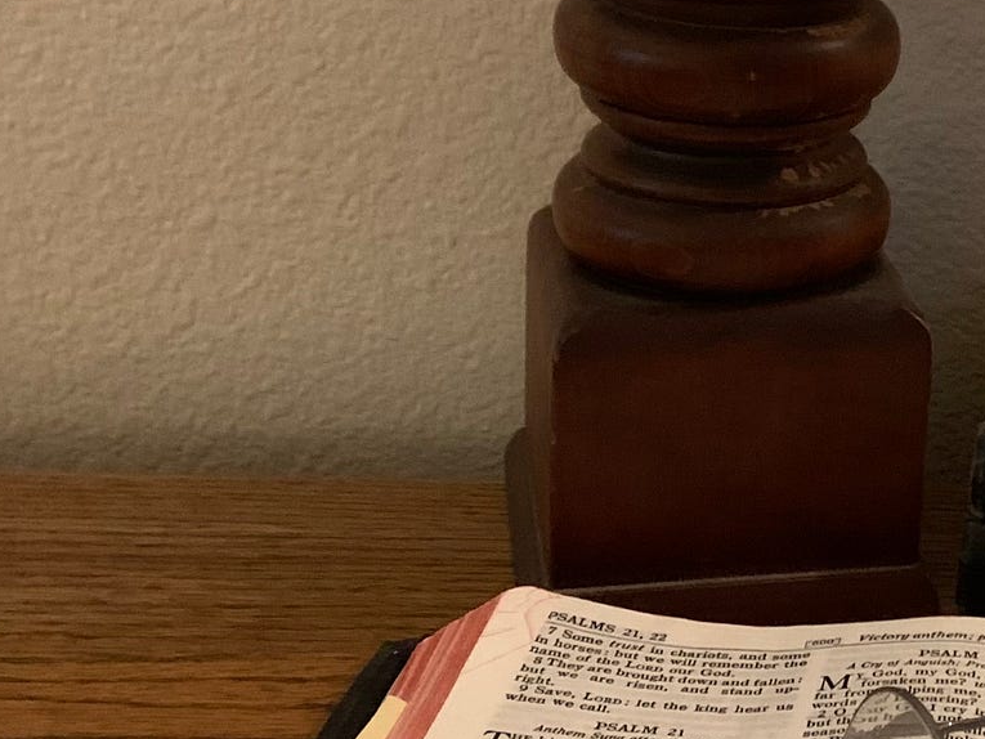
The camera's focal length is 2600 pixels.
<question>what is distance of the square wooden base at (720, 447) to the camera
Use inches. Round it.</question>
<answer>Its depth is about 26 inches.</answer>
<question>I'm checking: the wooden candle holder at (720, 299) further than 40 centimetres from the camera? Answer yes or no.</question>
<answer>Yes.</answer>
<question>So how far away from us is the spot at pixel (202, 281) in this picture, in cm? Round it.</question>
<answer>Approximately 75 centimetres.</answer>
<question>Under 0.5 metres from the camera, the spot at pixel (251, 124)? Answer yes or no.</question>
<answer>No.</answer>
